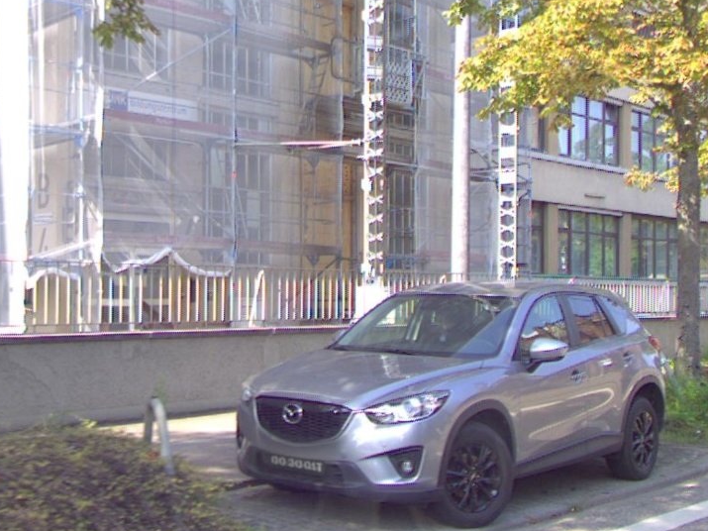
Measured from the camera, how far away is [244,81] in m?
18.3

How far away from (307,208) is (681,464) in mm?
12804

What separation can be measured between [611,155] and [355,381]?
35589 millimetres

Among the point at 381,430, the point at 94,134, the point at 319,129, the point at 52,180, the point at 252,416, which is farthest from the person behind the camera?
the point at 319,129

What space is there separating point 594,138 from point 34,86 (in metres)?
27.5

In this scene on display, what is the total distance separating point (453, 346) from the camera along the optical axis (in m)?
7.47

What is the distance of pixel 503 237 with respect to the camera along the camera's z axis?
22.2 meters

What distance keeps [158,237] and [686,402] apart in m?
8.96

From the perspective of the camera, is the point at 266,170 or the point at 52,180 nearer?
the point at 52,180

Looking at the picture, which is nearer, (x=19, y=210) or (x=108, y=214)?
(x=108, y=214)

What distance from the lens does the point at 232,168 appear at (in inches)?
711

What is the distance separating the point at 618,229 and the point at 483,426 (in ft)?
116

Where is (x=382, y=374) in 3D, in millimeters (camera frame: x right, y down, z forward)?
(177, 713, 6801)

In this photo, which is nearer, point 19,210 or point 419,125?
point 19,210

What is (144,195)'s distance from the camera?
17.9 metres

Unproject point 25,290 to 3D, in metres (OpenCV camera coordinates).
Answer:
(-5.97, 0.44, 17.22)

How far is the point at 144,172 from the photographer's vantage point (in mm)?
16318

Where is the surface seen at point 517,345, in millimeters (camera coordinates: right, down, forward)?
(1298, 631, 8451)

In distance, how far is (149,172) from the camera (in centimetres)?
1652

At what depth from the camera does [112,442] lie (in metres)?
8.86

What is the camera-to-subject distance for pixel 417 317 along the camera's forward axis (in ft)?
29.5

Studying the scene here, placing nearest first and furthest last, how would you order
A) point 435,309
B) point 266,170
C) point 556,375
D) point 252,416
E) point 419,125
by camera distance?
point 252,416
point 556,375
point 435,309
point 266,170
point 419,125

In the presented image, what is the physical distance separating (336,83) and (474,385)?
55.2 ft
